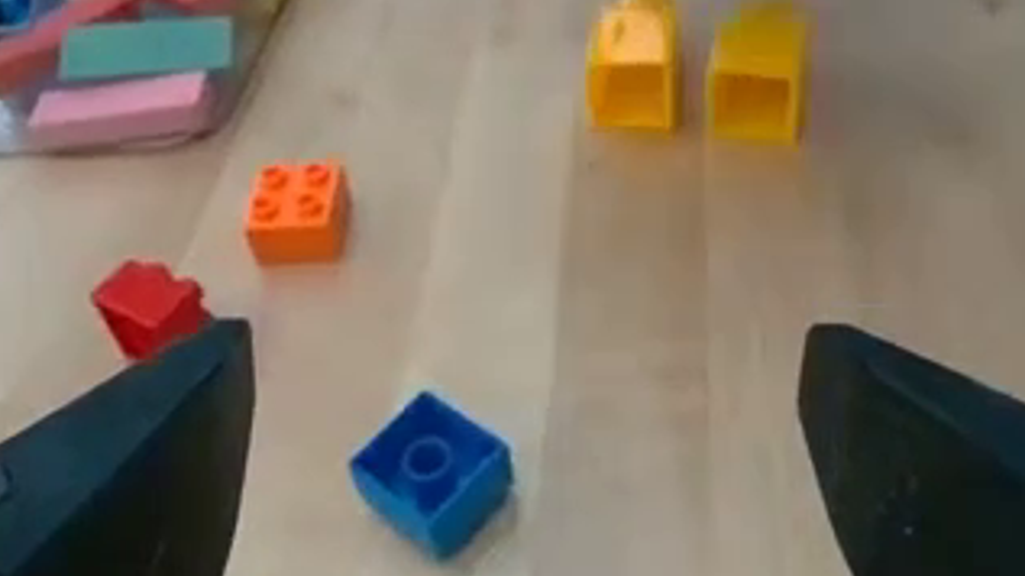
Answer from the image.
If the gripper fingers can only open to 60mm, is the blue block near <434, 470> too wide to fit between them?
A: Yes
B: No
Answer:
B
With the small block near <182, 43> as the destination, does the blue block near <434, 470> travel closer to the camera or farther from the camera?
A: closer
B: farther
Answer:
B
Taking the blue block near <434, 470> as the fixed target, in which direction, right or left, must the red block near <147, 302> travel within the frame?
A: left
B: right
Answer:
B
In the picture, would the small block near <182, 43> be moved right or left to get to the blue block near <434, 470>?
A: left
B: right
Answer:
B
Is the width of the orange block near <295, 218> under 50mm?
A: No
B: Yes
Answer:
B
Choose up or down. In the frame, which way is the red block near <147, 302> from the blue block near <434, 470>?
A: down
B: up
Answer:
B
Tell me the move, in the camera's own directions (left/right, up/down, forward/back), that brings the orange block near <295, 218> to where the blue block near <434, 470> is.
A: left: 49mm, down: 69mm, back: 78mm
B: right: 49mm, up: 69mm, back: 78mm
C: right: 49mm, down: 69mm, back: 78mm
D: left: 49mm, up: 69mm, back: 78mm
Answer:
C
Which way does the small block near <182, 43> have to go in the picture to reach the red block near <147, 302>? Up or down?
A: up
B: down
Answer:
B
